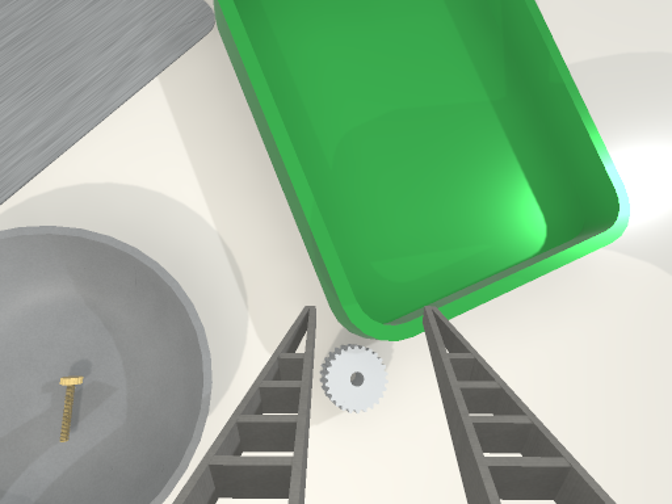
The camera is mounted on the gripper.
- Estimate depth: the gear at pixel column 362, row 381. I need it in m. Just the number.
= 0.167
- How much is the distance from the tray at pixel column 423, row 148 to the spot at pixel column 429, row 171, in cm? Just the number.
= 1.2
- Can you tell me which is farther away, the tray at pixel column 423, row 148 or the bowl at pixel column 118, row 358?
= tray
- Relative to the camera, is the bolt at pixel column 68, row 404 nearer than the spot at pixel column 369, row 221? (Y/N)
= Y.
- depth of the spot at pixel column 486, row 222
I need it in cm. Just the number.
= 20.4
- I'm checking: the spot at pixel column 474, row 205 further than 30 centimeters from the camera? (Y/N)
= N.
